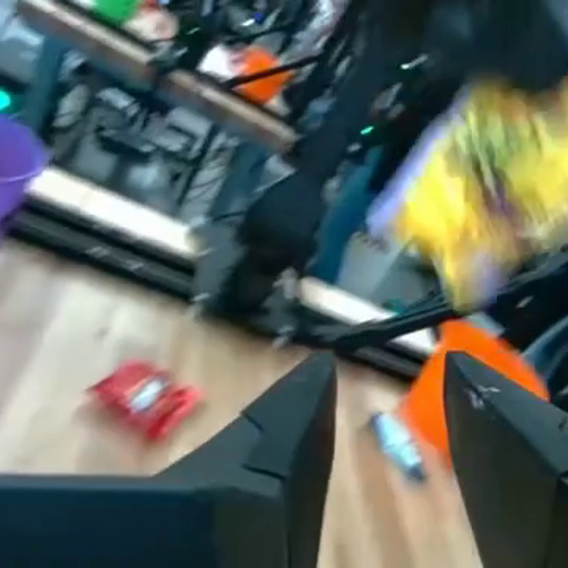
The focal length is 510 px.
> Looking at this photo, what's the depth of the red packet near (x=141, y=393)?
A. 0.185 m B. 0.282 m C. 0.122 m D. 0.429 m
D
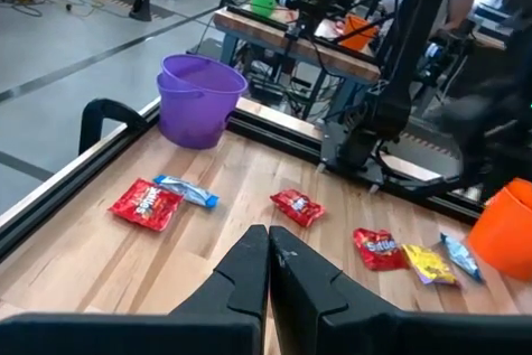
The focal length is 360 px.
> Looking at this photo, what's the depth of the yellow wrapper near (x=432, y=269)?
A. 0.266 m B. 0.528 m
B
